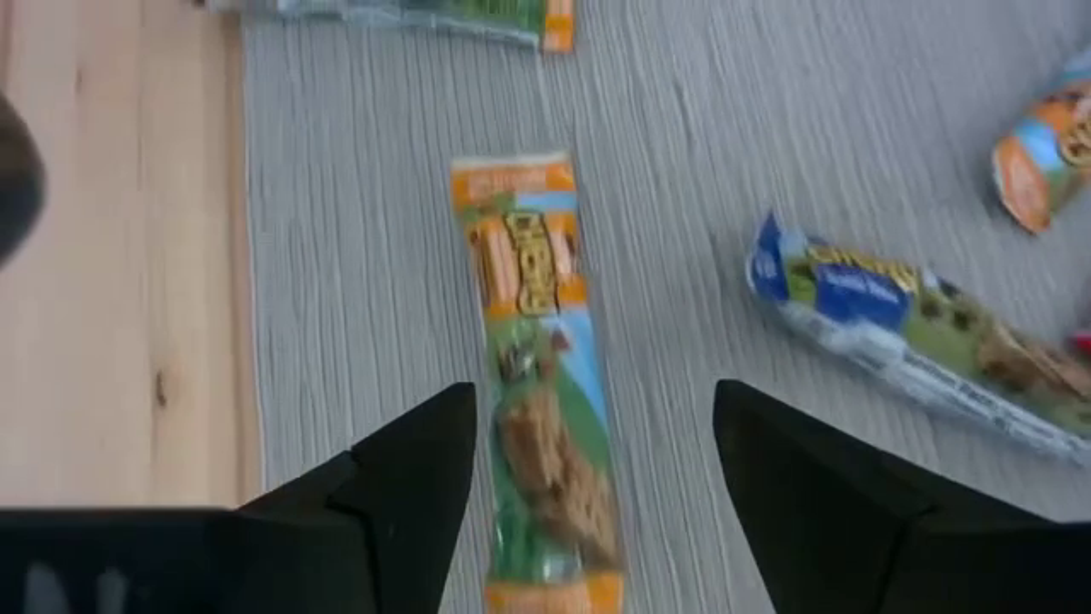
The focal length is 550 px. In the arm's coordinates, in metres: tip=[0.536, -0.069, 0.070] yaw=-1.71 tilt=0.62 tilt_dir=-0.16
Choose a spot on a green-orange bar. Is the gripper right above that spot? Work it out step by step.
Green-orange bar: pixel (539, 393)
Where the gripper would land: (584, 424)
Offset right in the image ≈ -0.012 m
Offset up in the image ≈ 0.008 m
Image right, in the arm's axes = (cos(yaw), sin(yaw)) = (cos(-1.71), sin(-1.71)) = (-0.139, -0.990)
Image up, in the arm's axes = (-sin(yaw), cos(yaw)) = (0.990, -0.139)
Move = offset right × image right + offset up × image up = -0.012 × (-0.139, -0.990) + 0.008 × (0.990, -0.139) = (0.010, 0.011) m
Goal = tip + move = (0.536, -0.069) + (0.010, 0.011) = (0.546, -0.058) m
Distance to move = √(0.010² + 0.011²) = 0.015 m
Lined up (within 0.02 m)? 0.015 < 0.02, so yes
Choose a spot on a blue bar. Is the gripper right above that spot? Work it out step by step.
Blue bar: pixel (904, 323)
Where the gripper would land: (584, 424)
Offset right in the image ≈ 0.087 m
Offset up in the image ≈ 0.026 m
Image right, in the arm's axes = (cos(yaw), sin(yaw)) = (cos(-1.71), sin(-1.71)) = (-0.139, -0.990)
Image up, in the arm's axes = (-sin(yaw), cos(yaw)) = (0.990, -0.139)
Move = offset right × image right + offset up × image up = 0.087 × (-0.139, -0.990) + 0.026 × (0.990, -0.139) = (0.014, -0.090) m
Goal = tip + move = (0.536, -0.069) + (0.014, -0.090) = (0.550, -0.159) m
Distance to move = √(0.014² + (-0.090)²) = 0.091 m
Lined up (within 0.02 m)? 0.091 ≥ 0.02, so no
